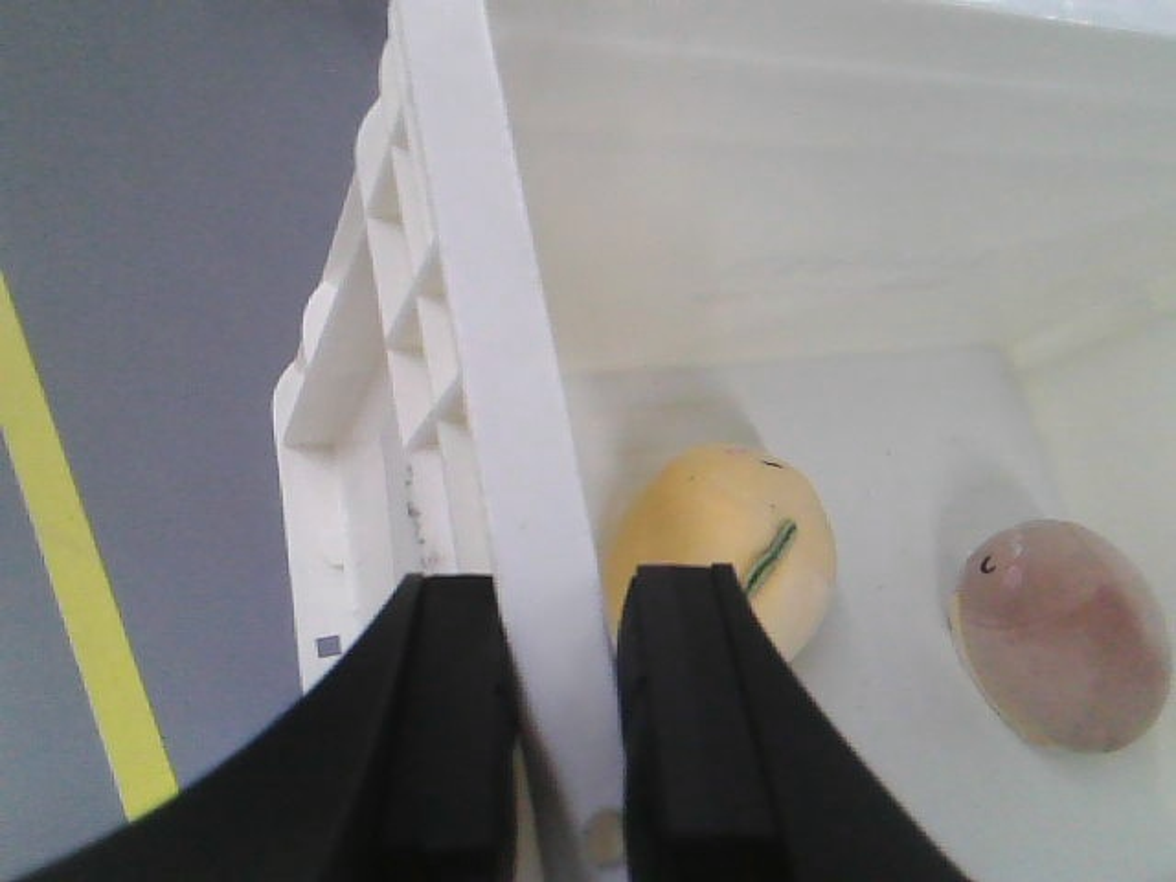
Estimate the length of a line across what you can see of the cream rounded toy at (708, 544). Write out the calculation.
True size: about 8.1 cm
Edges: (617, 531), (836, 563)
Size in pixels = sqrt((836 - 617)^2 + (563 - 531)^2) = 221 px
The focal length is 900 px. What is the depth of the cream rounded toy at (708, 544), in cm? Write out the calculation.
Distance from the camera = focal length * true size / size in pixels = 900 * 8.1 / 221 = 33.0 cm
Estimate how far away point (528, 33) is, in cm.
16.5
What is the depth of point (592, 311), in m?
0.33
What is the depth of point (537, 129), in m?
0.20
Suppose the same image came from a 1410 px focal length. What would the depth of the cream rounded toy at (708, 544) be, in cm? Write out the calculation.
Distance from the camera = focal length * true size / size in pixels = 1410 * 8.1 / 221 = 51.7 cm
